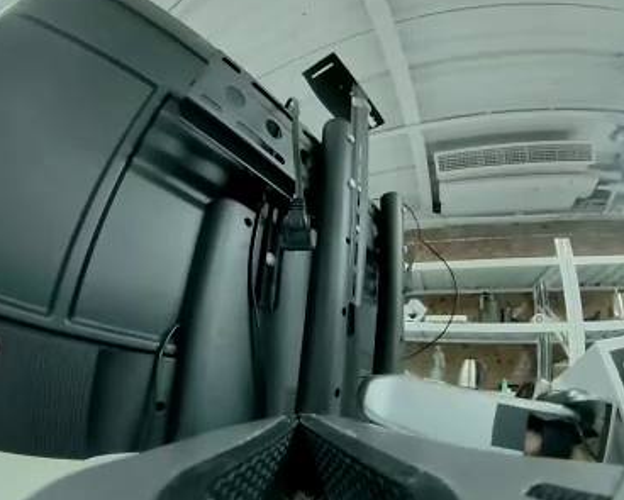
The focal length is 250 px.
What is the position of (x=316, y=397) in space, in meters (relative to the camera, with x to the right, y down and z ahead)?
(0.006, 0.156, 0.244)

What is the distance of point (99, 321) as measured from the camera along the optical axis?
0.191 m

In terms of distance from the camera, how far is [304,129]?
409 millimetres

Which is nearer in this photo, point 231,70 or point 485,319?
point 231,70

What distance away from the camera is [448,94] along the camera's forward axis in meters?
1.608

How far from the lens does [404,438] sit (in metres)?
0.073

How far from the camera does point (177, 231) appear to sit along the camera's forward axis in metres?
0.287

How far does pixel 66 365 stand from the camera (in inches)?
5.54

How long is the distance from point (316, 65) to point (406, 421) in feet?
2.559

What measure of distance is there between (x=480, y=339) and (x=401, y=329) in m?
1.982

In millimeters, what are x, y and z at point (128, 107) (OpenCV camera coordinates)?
(-224, -189, 268)

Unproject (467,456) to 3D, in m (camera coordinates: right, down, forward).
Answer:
(0.049, 0.060, 0.056)

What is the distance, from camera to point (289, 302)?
1.169ft

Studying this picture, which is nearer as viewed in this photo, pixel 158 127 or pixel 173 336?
pixel 173 336

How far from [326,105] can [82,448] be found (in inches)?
34.79

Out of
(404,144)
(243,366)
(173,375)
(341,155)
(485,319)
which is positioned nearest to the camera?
(173,375)

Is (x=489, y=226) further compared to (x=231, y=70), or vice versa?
(x=489, y=226)

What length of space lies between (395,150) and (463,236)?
1.090 m

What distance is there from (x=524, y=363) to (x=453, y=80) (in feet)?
7.226

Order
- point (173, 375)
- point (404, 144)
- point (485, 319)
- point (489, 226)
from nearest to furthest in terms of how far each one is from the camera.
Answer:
point (173, 375), point (485, 319), point (404, 144), point (489, 226)

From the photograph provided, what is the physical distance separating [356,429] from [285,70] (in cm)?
198.8

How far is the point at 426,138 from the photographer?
6.719 ft

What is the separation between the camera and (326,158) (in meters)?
0.387
